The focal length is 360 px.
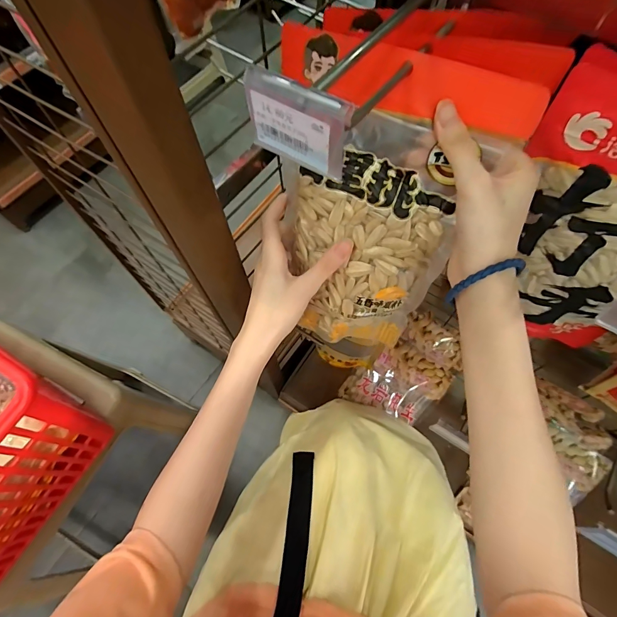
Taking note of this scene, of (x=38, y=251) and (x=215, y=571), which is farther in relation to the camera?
(x=38, y=251)

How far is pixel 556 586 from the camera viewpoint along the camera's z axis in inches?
8.74

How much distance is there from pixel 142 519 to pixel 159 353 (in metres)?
0.684

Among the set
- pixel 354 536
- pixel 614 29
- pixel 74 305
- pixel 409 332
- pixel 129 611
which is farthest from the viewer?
pixel 74 305

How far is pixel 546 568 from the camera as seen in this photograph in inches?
8.80

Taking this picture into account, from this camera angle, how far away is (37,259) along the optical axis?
111.1 centimetres

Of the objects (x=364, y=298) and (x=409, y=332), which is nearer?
(x=364, y=298)

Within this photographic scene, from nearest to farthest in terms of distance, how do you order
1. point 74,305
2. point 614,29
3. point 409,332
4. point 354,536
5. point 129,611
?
point 614,29
point 129,611
point 354,536
point 409,332
point 74,305

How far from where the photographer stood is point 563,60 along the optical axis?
22.1 centimetres

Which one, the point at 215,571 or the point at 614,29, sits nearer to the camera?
the point at 614,29

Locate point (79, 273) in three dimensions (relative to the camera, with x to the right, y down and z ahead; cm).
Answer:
(-69.5, -10.7, 109.3)

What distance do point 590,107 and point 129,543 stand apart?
46.0 centimetres

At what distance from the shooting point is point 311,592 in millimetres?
450

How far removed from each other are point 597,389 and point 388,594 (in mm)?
365

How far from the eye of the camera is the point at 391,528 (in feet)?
1.647

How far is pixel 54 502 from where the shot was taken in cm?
39.9

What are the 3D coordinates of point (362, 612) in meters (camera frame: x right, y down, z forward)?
(0.069, 0.383, 0.444)

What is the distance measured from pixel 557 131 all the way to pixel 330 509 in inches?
18.92

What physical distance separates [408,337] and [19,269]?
1163 millimetres

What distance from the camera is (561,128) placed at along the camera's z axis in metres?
0.237

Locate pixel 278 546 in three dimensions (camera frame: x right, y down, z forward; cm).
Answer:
(-4.0, 31.7, 47.2)

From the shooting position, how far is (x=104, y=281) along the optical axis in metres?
1.059

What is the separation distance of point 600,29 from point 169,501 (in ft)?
1.559
